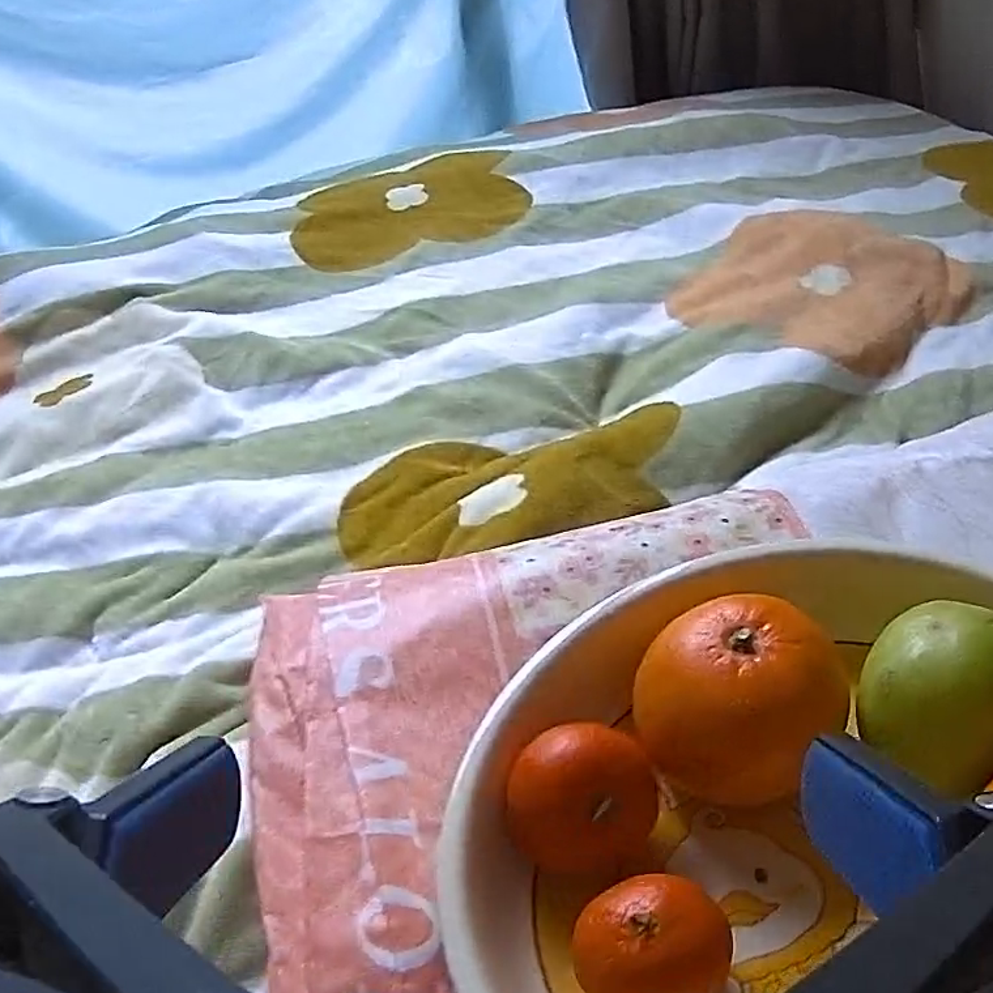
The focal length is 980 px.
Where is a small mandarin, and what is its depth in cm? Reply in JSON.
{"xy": [652, 942], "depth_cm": 19.5}
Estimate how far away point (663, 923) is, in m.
0.198
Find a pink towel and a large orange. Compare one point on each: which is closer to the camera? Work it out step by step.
Pink towel: at (365, 733), depth ≈ 28.1 cm
Large orange: at (738, 698), depth ≈ 23.1 cm
Compare the depths: 23.1 < 28.1
Closer: large orange
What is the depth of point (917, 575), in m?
0.271
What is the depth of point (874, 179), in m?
1.009
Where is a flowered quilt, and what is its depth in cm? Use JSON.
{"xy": [145, 431], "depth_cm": 79.2}
